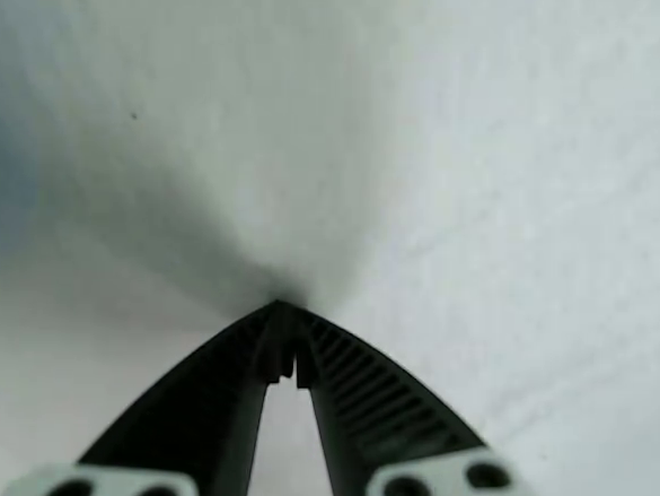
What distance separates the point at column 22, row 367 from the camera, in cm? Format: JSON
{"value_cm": 15.0}
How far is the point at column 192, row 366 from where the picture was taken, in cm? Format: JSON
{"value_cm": 10.2}
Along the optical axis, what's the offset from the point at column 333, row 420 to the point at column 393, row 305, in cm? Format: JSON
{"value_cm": 5.7}
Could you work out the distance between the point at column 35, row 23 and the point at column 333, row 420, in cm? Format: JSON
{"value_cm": 9.8}
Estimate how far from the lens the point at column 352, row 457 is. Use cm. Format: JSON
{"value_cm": 8.3}
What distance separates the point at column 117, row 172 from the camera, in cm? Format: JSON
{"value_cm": 12.0}
